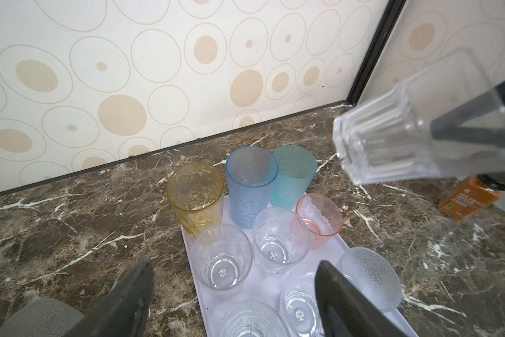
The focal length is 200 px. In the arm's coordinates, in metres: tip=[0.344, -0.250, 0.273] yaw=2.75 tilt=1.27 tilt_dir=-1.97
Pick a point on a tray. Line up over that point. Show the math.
Tray: at (261, 287)
Spot straight below the gripper: below the picture
Offset right in the picture ≈ 0.055 m
Offset up in the picture ≈ 0.065 m
Picture right, in the arm's axes = (cos(yaw), sin(yaw)) = (cos(2.75), sin(2.75)) = (-0.924, 0.382)
Picture up, in the arm's axes = (-sin(yaw), cos(yaw)) = (-0.382, -0.924)
Move = offset right · picture right + offset up · picture up = 0.055 · (-0.924, 0.382) + 0.065 · (-0.382, -0.924) = (-0.076, -0.039) m
Goal = tip + move = (0.344, -0.250) + (-0.076, -0.039) = (0.268, -0.289) m
Length of the move = √((-0.076)² + (-0.039)²) = 0.085 m
Lined up before moving (within 0.02 m)? 0.085 ≥ 0.02, so no
